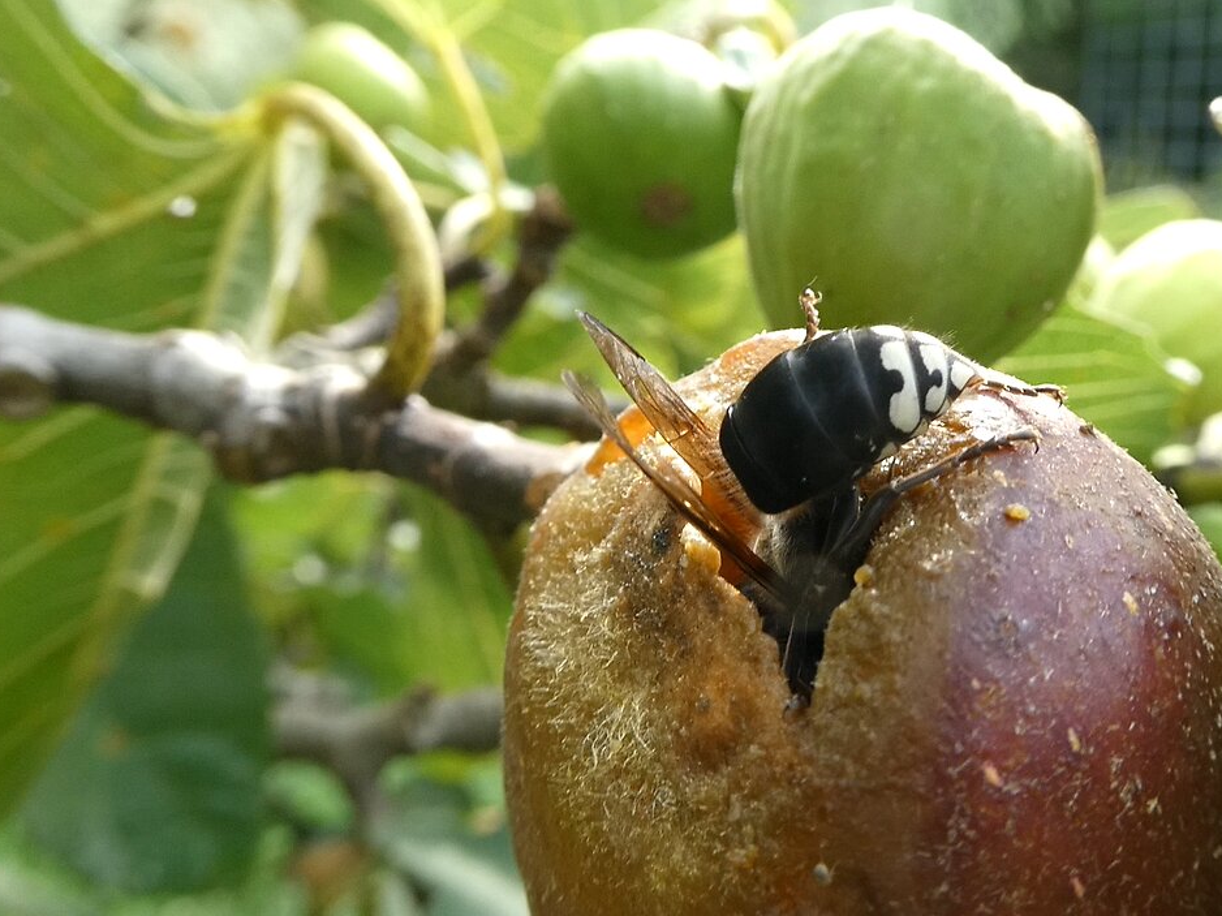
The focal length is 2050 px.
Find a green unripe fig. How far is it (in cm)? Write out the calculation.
Location: (915, 181)
Edges: (748, 112), (1078, 256)
Span in the image = sqrt((1078 - 748)^2 + (256 - 112)^2) = 360 px
Real span ≈ 3.2 cm
Distance from the camera = focal length * real span / span in the image = 2050 * 3.2 / 360 = 18.2 cm
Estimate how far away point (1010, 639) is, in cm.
12.3
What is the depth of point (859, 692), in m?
0.124
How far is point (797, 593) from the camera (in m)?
0.134
